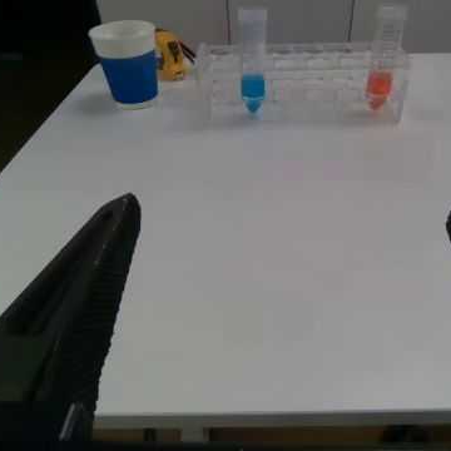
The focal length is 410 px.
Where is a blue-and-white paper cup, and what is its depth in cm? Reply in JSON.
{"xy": [122, 38], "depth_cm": 45.7}
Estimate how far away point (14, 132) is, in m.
2.096
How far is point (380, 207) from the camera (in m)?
0.360
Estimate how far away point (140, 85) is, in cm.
50.5
